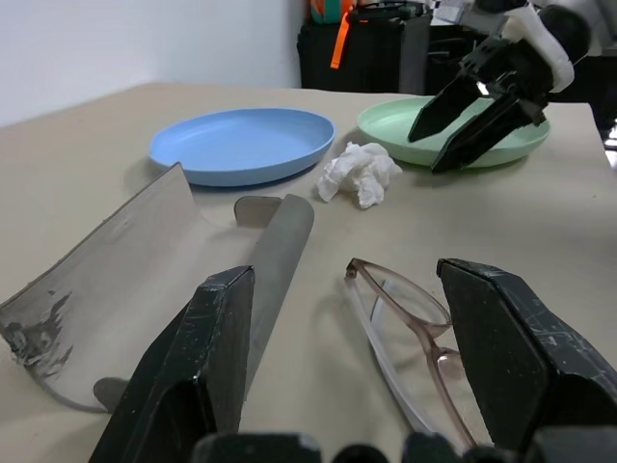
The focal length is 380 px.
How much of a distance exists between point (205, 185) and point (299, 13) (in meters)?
0.981

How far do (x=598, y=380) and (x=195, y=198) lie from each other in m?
0.295

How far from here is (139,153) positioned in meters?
0.410

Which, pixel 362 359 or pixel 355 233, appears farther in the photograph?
pixel 355 233

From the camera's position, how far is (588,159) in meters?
0.346

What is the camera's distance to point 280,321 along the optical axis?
0.198 meters

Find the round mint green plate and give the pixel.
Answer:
[397,118]

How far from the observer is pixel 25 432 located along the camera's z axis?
0.151 meters

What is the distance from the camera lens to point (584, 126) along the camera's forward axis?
422 mm

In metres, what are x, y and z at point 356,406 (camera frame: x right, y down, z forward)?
(0.020, 0.071, 0.156)

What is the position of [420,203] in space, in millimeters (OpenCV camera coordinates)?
(88, -24, 295)

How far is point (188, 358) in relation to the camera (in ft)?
0.204

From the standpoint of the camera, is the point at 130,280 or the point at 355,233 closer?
the point at 130,280

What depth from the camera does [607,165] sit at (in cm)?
33.4

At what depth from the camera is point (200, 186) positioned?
1.090 feet

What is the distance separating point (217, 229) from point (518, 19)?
0.257 m

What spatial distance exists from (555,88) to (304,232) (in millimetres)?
209

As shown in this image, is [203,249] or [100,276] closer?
[100,276]
